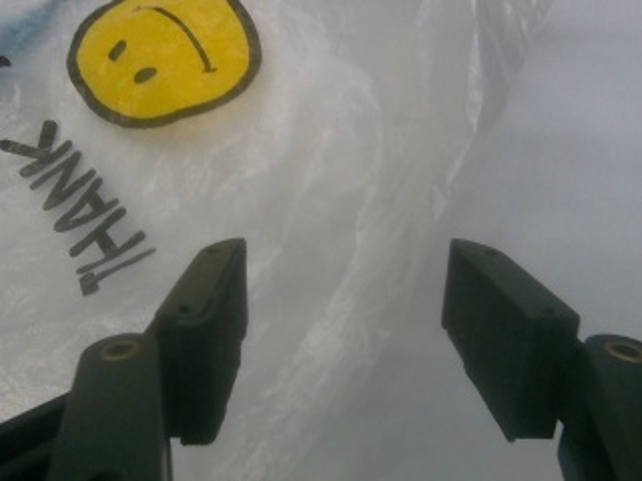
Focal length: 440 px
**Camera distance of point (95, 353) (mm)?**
66 mm

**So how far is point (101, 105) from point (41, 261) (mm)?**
84 mm

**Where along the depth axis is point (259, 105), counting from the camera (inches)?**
8.1 in

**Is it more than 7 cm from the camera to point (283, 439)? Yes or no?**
yes

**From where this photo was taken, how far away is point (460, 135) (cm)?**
18.7 cm

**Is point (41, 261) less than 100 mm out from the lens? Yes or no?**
no

